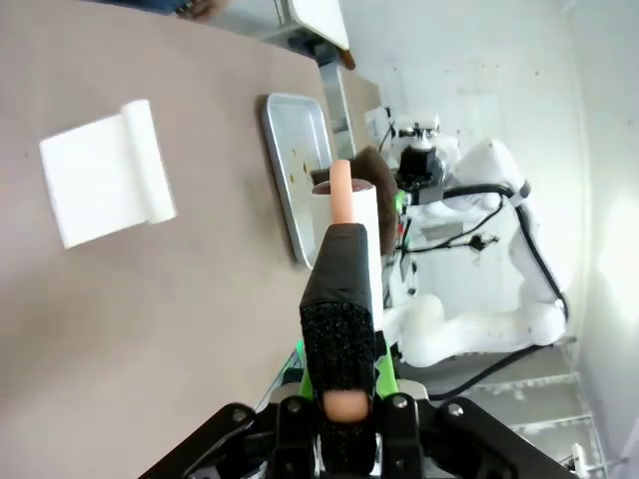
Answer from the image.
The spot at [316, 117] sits 873 mm from the camera.
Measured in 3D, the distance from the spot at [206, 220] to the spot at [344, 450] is 425 mm.
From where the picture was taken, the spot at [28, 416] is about 209 mm away.
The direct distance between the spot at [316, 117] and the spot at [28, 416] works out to 845 mm.
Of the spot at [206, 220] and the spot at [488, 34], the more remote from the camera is the spot at [488, 34].
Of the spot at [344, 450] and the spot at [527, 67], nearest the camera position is the spot at [344, 450].
